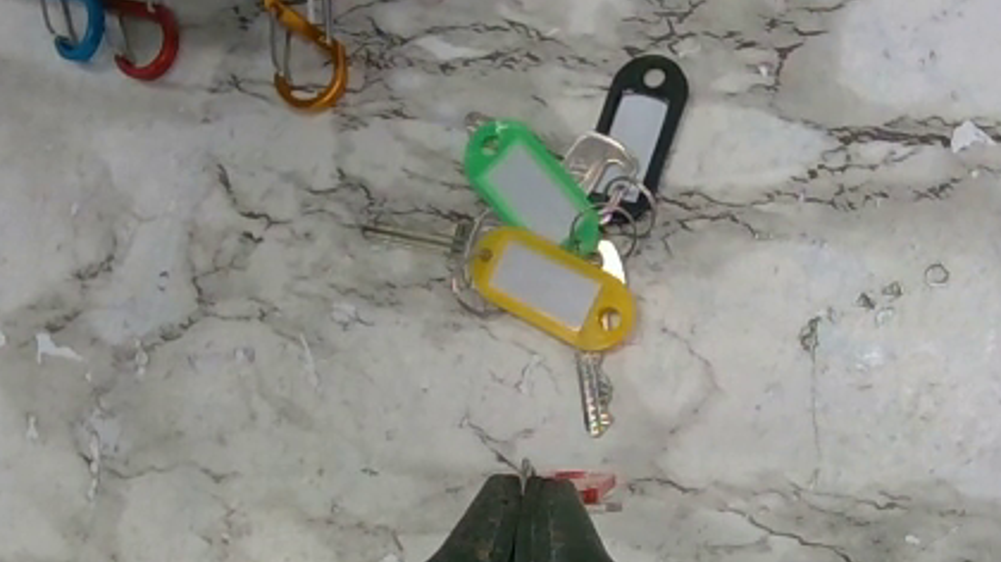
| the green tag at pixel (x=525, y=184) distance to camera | 26.1 cm |
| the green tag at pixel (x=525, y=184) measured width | 2.2 cm |
